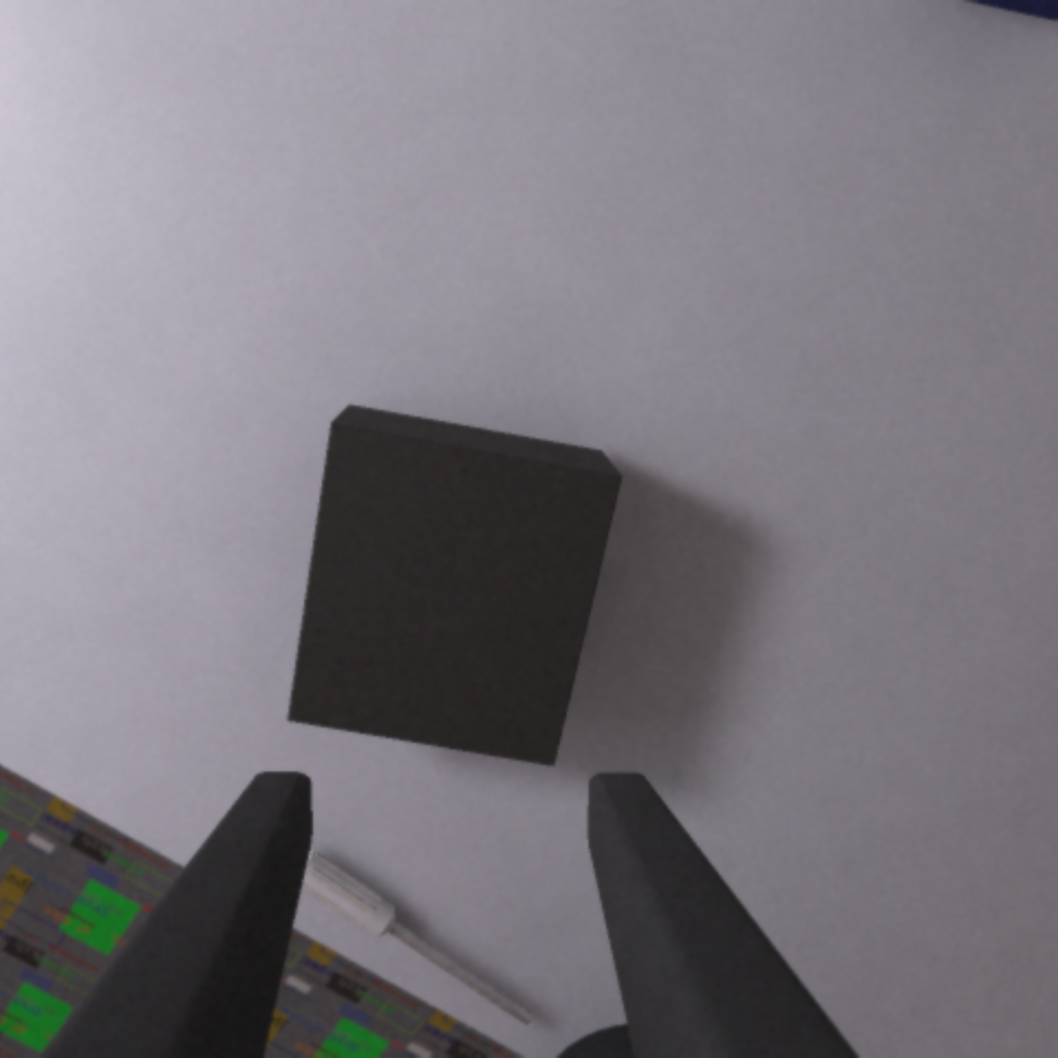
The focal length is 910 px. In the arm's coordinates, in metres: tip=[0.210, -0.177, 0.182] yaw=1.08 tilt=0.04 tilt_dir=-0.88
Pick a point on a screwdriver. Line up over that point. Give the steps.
Screwdriver: pixel (382, 920)
Going straight down, the gripper lands at: (459, 498)
Offset right in the picture ≈ -0.031 m
Offset up in the picture ≈ -0.182 m
Picture right, in the arm's axes = (cos(yaw), sin(yaw)) = (cos(1.08), sin(1.08)) = (0.471, 0.882)
Picture up, in the arm's axes = (-sin(yaw), cos(yaw)) = (-0.882, 0.471)
Move = offset right × picture right + offset up × picture up = -0.031 × (0.471, 0.882) + (-0.182) × (-0.882, 0.471) = (0.146, -0.113) m
Target = tip + move = (0.210, -0.177) + (0.146, -0.113) = (0.356, -0.290) m
Length of the move = √(0.146² + (-0.113)²) = 0.185 m
Lined up already (within 0.02 m)? 0.185 ≥ 0.02, so no
